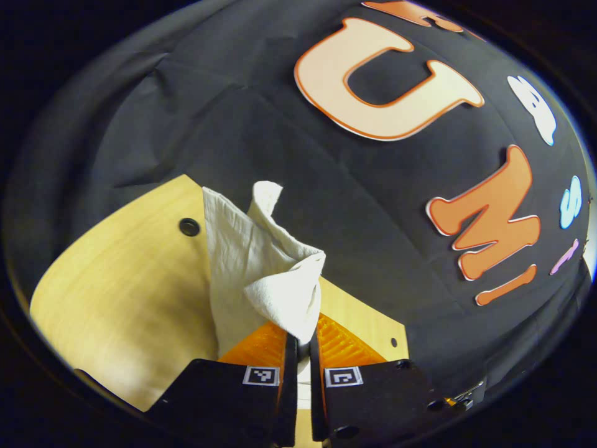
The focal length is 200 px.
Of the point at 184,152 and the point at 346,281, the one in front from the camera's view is the point at 184,152.
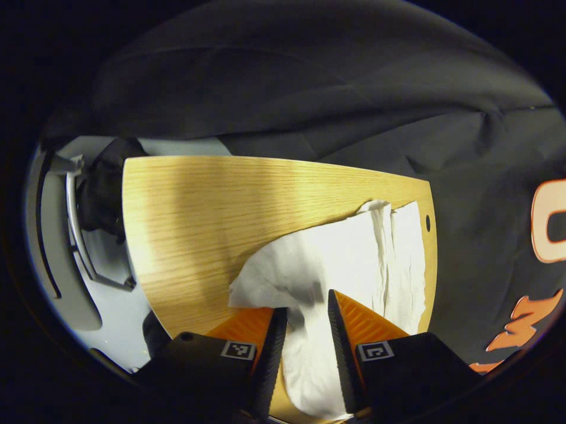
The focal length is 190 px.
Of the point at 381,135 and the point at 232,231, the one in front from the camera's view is the point at 232,231.
